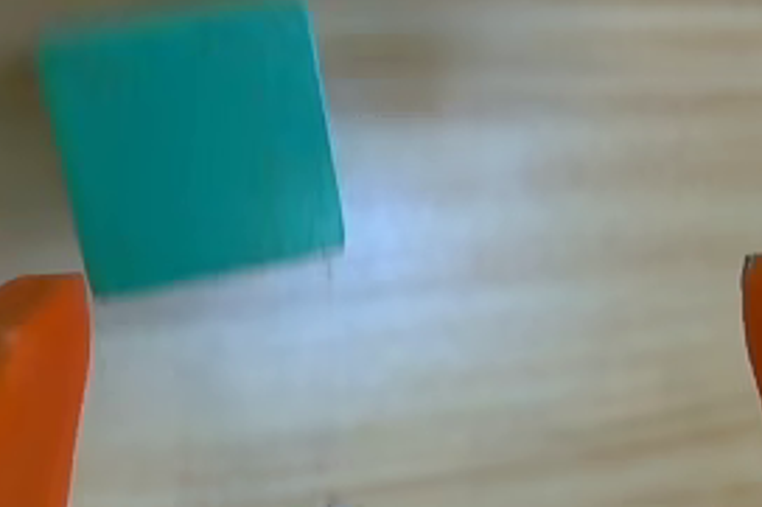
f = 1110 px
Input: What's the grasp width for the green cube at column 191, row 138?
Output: 4.0cm.
